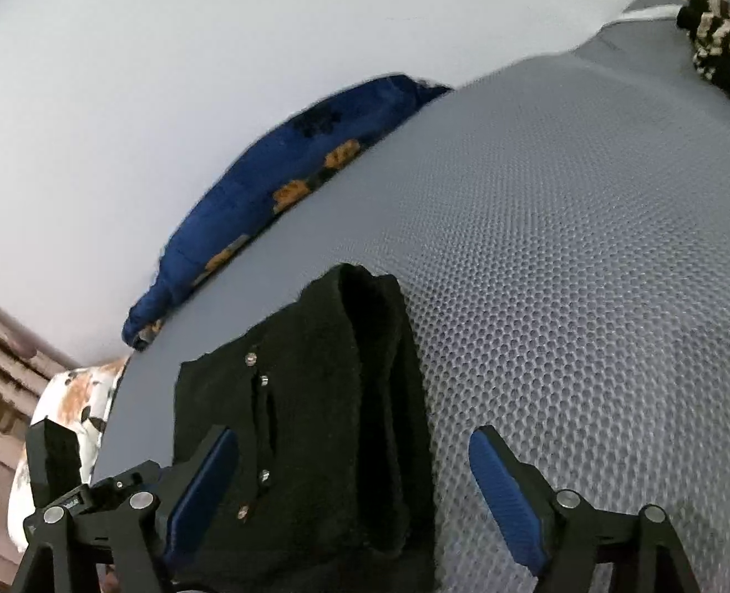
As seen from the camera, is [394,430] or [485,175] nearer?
[394,430]

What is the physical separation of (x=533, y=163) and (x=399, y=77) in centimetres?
29.8

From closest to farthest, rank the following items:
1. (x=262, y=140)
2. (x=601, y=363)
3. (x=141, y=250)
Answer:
(x=601, y=363), (x=262, y=140), (x=141, y=250)

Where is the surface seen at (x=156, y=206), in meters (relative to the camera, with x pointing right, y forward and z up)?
(-0.411, 0.581, 0.193)

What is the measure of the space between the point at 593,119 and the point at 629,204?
12.0 cm

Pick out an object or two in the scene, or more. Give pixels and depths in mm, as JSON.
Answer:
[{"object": "pants", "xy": [322, 437], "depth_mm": 160}]

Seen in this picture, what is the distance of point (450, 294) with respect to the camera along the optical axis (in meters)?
0.216

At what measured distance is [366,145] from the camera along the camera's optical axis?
46.1 cm

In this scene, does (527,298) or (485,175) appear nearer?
(527,298)

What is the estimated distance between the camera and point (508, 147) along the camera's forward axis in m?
0.266

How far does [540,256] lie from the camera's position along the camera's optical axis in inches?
7.40

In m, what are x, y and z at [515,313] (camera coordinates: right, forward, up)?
(0.083, 0.177, -0.008)

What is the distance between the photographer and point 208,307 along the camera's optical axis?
498 mm

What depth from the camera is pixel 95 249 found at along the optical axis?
0.628 metres

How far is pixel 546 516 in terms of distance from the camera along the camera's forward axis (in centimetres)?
6.1

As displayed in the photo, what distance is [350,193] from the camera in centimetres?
40.5

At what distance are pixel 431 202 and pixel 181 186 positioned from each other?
0.503 m

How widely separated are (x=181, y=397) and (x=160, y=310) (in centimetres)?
41.6
